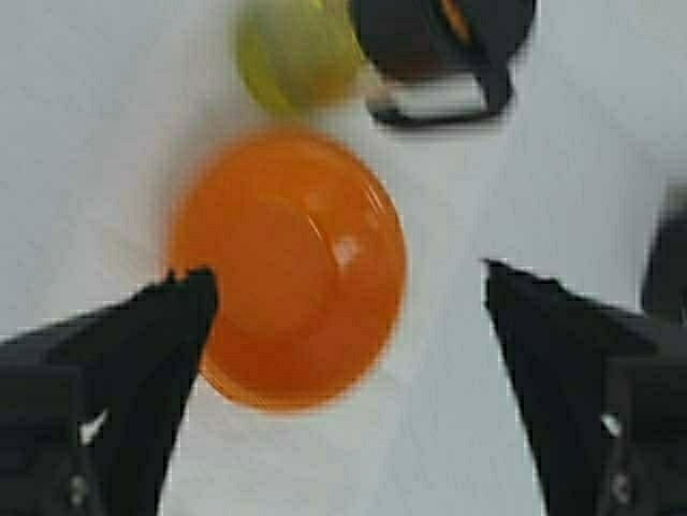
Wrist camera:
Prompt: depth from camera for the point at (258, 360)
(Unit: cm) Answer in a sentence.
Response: Along the camera's viewing axis, the point at (258, 360) is 42.7 cm out.

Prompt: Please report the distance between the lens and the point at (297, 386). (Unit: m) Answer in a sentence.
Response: The camera is separated from the point at (297, 386) by 0.430 m.

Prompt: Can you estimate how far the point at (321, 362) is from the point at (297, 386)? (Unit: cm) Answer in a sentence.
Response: The direct distance between the point at (297, 386) and the point at (321, 362) works out to 2.5 cm.

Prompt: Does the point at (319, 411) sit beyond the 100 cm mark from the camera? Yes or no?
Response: no

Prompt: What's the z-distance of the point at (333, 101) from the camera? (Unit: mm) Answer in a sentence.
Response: Looking through the camera, the point at (333, 101) is about 412 mm away.

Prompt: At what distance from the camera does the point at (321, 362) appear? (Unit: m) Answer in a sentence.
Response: The point at (321, 362) sits 0.447 m from the camera.

